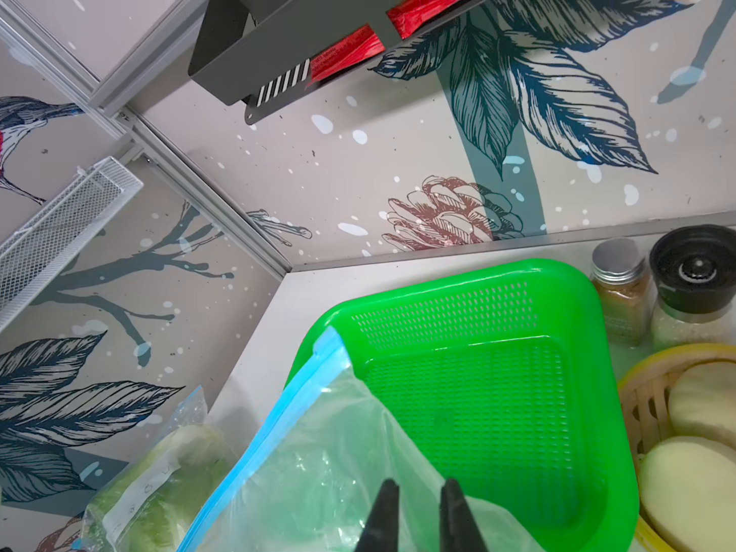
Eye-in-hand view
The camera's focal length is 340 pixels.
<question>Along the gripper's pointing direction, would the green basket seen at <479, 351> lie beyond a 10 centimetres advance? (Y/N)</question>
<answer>Y</answer>
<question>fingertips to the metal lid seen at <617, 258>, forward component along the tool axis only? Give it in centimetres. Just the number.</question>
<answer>22.9</answer>
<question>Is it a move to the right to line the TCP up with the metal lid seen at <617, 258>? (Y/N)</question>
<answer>Y</answer>
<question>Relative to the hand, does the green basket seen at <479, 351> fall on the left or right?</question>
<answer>right</answer>
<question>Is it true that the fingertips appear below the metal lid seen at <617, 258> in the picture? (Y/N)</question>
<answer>Y</answer>
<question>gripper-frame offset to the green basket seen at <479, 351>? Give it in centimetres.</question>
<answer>8.2 to the right; 16.9 down; 31.3 forward</answer>
